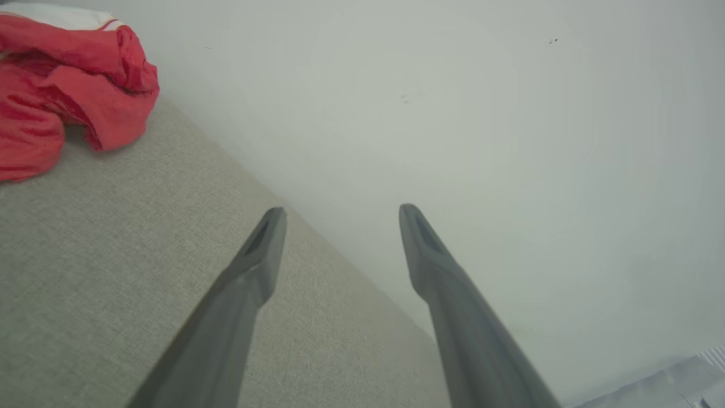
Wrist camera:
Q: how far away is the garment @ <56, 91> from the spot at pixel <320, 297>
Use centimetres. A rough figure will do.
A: Around 31 cm
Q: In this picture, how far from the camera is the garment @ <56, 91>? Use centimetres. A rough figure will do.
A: Around 19 cm
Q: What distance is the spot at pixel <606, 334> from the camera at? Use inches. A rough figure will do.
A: Around 34 in
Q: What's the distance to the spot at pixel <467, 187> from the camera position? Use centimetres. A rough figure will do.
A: Around 63 cm
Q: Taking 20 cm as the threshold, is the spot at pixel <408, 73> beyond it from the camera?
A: Yes
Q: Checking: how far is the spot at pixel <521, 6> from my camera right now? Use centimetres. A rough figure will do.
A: Around 47 cm
